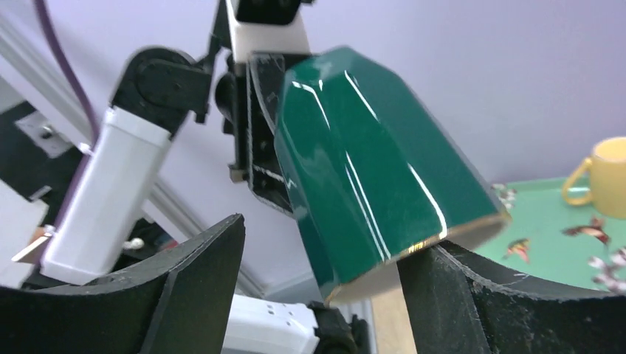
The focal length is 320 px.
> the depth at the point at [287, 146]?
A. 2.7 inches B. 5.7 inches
B
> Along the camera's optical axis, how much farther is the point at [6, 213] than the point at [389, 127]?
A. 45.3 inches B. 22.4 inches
A
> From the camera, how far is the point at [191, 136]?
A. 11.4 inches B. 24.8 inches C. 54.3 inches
B
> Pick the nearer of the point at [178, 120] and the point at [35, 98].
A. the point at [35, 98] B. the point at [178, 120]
B
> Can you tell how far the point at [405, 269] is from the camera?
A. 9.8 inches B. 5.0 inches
B
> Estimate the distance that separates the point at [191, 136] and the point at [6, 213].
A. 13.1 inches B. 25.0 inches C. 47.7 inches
C
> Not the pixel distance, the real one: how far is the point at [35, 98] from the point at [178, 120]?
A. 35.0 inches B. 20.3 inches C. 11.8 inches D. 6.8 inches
B
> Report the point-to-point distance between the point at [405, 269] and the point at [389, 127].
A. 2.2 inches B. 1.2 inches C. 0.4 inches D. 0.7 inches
A
